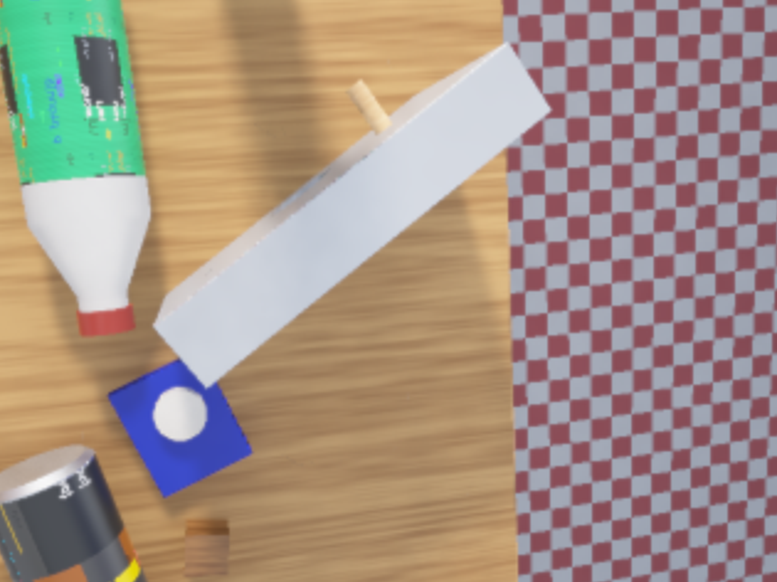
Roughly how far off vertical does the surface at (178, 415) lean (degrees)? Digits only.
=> 90
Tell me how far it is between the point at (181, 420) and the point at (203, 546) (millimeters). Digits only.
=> 78
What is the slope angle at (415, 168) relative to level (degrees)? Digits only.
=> 0
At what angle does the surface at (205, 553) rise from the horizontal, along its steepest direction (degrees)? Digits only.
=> 0
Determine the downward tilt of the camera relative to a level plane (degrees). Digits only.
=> 74
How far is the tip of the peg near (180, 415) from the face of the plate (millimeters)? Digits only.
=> 10
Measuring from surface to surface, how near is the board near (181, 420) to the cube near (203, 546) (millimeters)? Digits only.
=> 22
